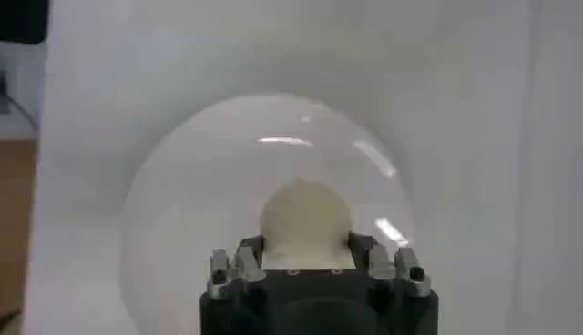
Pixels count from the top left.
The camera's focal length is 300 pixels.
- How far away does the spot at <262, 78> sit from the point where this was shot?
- Approx. 0.325 meters.
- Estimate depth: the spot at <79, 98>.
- Approx. 0.283 meters.
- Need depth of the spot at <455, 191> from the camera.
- Approx. 0.382 meters.
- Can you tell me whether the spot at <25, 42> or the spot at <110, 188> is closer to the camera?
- The spot at <110, 188>.
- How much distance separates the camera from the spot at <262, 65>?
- Approx. 0.325 meters.
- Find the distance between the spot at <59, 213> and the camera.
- Approx. 0.279 meters.
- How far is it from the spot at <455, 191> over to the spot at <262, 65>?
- Approx. 0.287 meters.
